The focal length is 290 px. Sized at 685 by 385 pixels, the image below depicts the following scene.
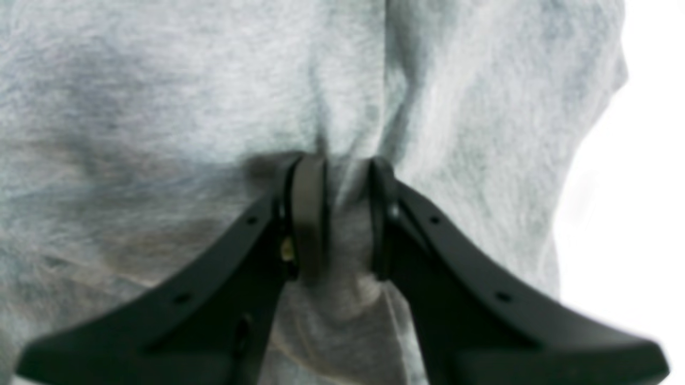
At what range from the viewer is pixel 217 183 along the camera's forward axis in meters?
0.11

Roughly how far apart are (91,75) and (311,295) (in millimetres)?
107

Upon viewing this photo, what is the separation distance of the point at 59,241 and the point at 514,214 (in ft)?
0.56

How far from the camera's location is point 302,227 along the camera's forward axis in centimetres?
8.7

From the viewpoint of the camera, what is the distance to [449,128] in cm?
11.2

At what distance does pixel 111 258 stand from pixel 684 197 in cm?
24.7

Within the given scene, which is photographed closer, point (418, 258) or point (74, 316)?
point (418, 258)

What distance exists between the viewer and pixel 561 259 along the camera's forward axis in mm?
142

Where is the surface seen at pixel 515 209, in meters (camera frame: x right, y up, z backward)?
(0.069, -0.007, -0.118)

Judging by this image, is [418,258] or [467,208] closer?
[418,258]

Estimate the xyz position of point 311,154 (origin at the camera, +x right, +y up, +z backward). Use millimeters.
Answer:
(-11, 14, -104)

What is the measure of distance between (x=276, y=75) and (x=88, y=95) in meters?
0.06

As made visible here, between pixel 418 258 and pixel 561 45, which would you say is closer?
pixel 418 258

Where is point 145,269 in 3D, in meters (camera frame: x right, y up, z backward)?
(-0.070, -0.027, -0.103)

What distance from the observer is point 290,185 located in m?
0.09

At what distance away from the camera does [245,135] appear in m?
0.11

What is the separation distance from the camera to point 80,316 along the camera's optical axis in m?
0.11

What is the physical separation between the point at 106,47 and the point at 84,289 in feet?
0.28

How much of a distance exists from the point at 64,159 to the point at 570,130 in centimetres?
18.8

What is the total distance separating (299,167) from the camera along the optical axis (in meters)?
0.10

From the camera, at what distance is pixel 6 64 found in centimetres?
9.7
